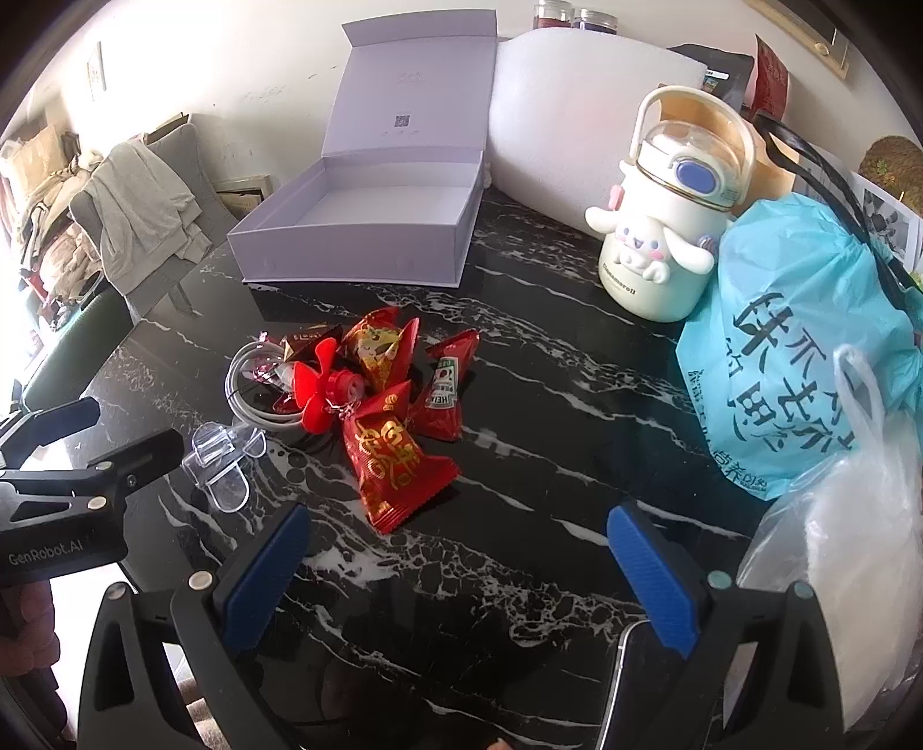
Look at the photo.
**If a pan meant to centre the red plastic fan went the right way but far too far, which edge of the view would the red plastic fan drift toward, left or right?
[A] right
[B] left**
A

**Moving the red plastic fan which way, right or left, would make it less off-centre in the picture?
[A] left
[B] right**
B

